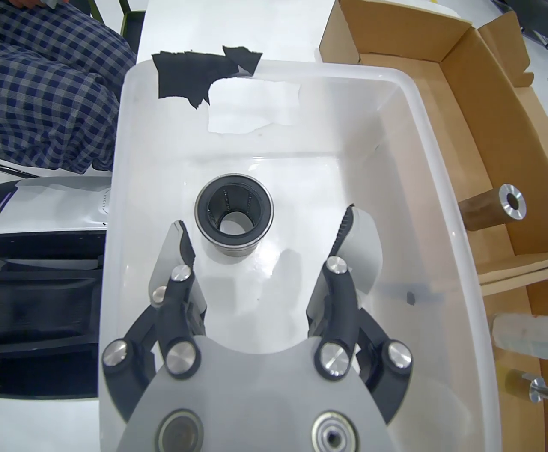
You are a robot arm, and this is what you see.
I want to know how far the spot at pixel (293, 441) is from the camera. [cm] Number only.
4.3
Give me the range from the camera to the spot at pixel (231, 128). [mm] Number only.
179
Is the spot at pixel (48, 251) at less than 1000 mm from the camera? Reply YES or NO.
YES
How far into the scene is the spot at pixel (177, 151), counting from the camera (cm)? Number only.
20.1
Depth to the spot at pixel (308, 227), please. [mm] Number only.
209
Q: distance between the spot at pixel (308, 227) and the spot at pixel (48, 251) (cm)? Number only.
60.3
